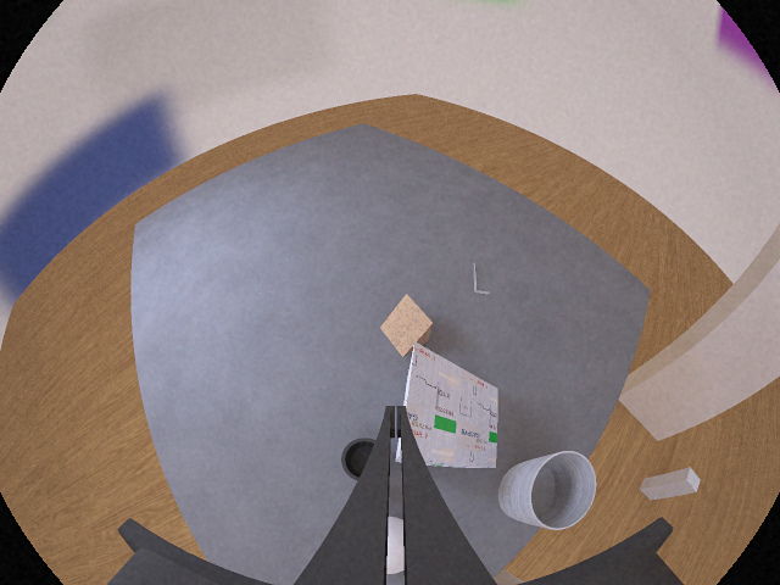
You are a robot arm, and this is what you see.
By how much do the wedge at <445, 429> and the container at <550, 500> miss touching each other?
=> ~1.3 cm
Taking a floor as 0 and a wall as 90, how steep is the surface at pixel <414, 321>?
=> ~48 degrees
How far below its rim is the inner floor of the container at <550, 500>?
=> ~6.6 cm
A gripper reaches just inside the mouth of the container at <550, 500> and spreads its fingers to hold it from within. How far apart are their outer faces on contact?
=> ~6.7 cm
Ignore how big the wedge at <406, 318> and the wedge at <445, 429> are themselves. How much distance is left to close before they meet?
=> ~2.8 cm
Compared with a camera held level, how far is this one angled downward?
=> ~52 degrees
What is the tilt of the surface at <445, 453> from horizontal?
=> ~41 degrees
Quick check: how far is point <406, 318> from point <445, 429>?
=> ~13.8 cm
